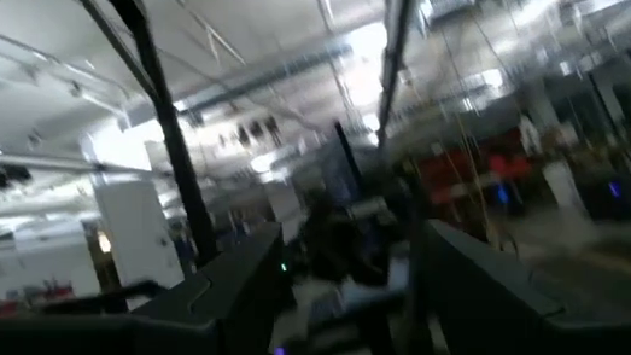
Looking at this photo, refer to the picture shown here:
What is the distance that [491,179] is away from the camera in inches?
210.63

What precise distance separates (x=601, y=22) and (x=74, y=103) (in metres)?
6.297

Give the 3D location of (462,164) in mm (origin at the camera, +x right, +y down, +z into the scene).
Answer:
(2040, -177, 5414)

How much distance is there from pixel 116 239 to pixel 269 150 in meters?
2.271

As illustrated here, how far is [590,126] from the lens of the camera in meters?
4.959

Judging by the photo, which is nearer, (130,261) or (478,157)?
(130,261)

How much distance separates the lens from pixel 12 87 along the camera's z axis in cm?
350.8

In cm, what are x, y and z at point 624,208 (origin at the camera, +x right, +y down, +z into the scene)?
(380.7, 37.8, 477.2)

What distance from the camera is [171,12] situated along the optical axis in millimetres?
3391

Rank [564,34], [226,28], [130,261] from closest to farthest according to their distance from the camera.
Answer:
[226,28]
[130,261]
[564,34]

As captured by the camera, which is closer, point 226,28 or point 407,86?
point 226,28

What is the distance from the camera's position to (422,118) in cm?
552.5

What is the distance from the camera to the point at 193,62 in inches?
166.60

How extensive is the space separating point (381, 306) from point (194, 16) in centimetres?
319.9

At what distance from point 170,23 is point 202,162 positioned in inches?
90.81

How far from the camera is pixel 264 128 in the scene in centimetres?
561.6

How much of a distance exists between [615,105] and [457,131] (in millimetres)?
1873

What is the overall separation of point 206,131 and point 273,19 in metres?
2.119

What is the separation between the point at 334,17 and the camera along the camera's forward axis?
169.83 inches

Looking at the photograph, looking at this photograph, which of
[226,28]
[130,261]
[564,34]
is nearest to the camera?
[226,28]

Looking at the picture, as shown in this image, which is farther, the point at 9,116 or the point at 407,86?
the point at 407,86

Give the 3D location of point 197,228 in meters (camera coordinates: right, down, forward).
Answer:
(-0.258, 0.112, 0.854)

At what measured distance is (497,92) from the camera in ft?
17.709
